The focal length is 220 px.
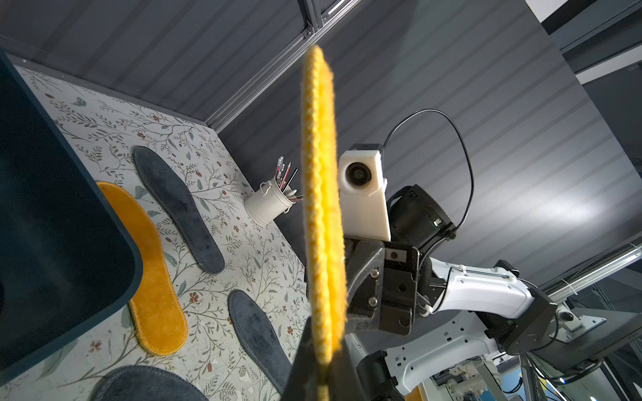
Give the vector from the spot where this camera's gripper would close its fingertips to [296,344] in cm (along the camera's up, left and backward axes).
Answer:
(-24.0, 5.3, -38.7)

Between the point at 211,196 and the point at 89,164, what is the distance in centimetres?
22.0

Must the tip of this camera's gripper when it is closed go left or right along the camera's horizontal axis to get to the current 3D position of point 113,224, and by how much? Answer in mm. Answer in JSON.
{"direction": "left", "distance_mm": 212}

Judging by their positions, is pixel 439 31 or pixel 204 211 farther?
pixel 439 31

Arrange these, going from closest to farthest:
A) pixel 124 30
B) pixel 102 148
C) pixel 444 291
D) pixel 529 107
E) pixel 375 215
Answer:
pixel 375 215 → pixel 444 291 → pixel 102 148 → pixel 124 30 → pixel 529 107

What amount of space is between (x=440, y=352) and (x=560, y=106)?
71.5 centimetres

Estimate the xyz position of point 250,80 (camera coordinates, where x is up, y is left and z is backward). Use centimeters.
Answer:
(35.2, 22.0, -70.3)

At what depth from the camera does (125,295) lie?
202 mm

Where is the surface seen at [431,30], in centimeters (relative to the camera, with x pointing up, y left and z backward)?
(45.7, -31.9, -64.5)

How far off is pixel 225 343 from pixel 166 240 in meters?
0.18

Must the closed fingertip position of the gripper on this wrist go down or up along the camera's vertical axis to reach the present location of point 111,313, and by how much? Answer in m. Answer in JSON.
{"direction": "down", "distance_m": 0.038}

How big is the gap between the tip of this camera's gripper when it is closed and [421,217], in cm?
18.1

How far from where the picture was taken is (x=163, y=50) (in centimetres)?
46.0

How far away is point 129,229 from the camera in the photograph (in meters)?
0.31

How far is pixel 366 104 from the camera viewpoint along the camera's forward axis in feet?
2.27

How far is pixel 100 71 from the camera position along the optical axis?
1.368 feet

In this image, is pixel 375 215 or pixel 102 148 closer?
pixel 375 215

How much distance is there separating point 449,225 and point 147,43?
1.946 feet

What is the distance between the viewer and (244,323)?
1.258 ft

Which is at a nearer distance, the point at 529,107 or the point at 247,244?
the point at 247,244

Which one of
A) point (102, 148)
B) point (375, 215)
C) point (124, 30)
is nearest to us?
point (375, 215)

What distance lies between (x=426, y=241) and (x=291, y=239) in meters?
0.56

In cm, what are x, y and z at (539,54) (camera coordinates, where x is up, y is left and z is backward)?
(37.7, -60.4, -61.9)

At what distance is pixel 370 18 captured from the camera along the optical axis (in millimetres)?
661

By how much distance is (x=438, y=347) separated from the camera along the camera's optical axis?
408 millimetres

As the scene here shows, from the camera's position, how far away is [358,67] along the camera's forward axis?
26.81 inches

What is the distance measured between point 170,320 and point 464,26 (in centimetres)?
91.9
